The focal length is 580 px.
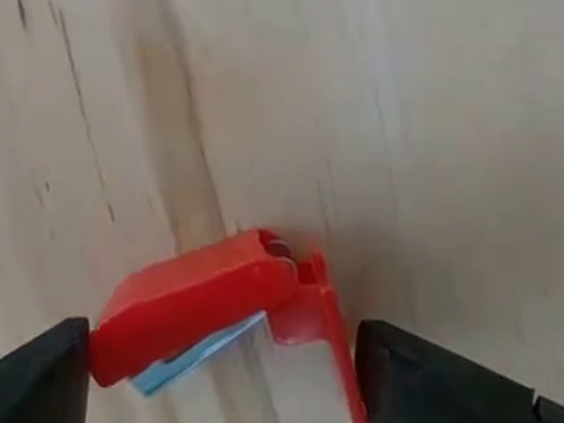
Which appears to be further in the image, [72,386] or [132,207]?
[132,207]

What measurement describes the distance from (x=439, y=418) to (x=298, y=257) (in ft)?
0.129

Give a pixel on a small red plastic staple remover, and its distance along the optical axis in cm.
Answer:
[225,315], 9.4 cm

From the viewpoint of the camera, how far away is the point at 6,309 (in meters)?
0.108

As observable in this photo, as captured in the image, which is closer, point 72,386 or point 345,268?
point 72,386

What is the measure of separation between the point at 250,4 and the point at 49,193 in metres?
0.049

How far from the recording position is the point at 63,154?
0.103 m

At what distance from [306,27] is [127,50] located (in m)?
0.031

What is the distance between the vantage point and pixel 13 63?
9.8 cm

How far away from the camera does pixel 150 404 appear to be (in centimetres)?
11.5

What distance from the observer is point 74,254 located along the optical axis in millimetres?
107

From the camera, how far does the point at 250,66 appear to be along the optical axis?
103 mm

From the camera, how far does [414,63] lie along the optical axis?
106 mm

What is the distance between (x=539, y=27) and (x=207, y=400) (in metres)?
0.090

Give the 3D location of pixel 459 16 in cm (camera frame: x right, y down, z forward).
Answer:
(2.8, -3.2, 10.5)

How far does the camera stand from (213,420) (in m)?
0.118

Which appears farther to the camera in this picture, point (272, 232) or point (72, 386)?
point (272, 232)

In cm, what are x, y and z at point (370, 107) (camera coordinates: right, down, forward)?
(1.5, -1.8, 10.6)
